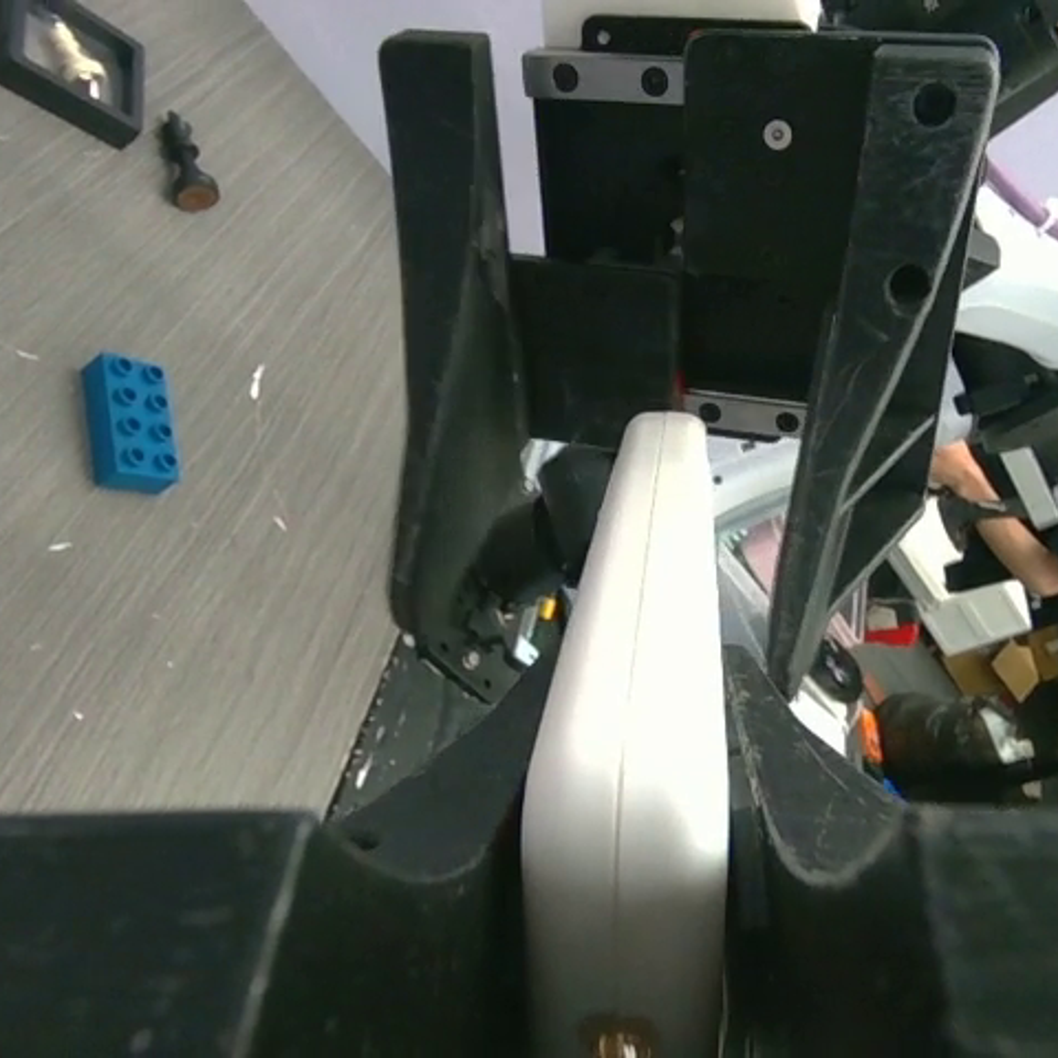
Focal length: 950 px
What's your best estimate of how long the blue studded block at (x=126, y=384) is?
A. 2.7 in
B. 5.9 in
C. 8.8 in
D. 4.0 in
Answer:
A. 2.7 in
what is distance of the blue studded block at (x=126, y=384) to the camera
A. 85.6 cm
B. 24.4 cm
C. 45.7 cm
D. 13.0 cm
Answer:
C. 45.7 cm
